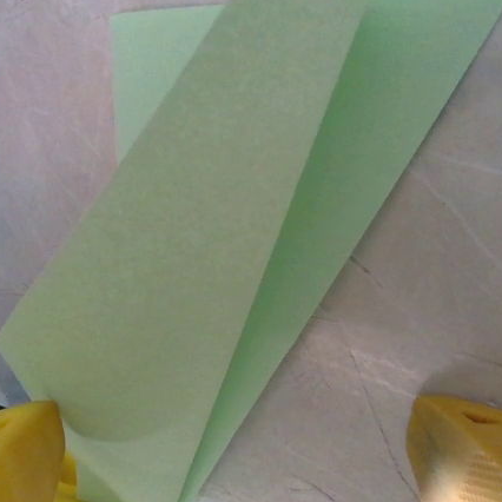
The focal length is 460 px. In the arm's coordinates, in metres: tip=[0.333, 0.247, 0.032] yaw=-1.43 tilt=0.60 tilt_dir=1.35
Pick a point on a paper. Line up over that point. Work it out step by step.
Paper: pixel (157, 325)
Going straight down, the gripper lands at: (277, 382)
Error right in the image: about -0.019 m
Error up in the image: about 0.018 m
Image right, in the arm's axes = (cos(yaw), sin(yaw)) = (cos(-1.43), sin(-1.43)) = (0.140, -0.990)
Image up, in the arm's axes = (-sin(yaw), cos(yaw)) = (0.990, 0.140)
Move = error right * image right + error up * image up = -0.019 * (0.140, -0.990) + 0.018 * (0.990, 0.140) = (0.015, 0.021) m
New position = tip + move = (0.333, 0.247) + (0.015, 0.021) = (0.348, 0.268) m
Length of the move = sqrt(0.015^2 + 0.021^2) = 0.026 m
Lined up before the move (within 0.02 m)? 0.026 >= 0.02, so no
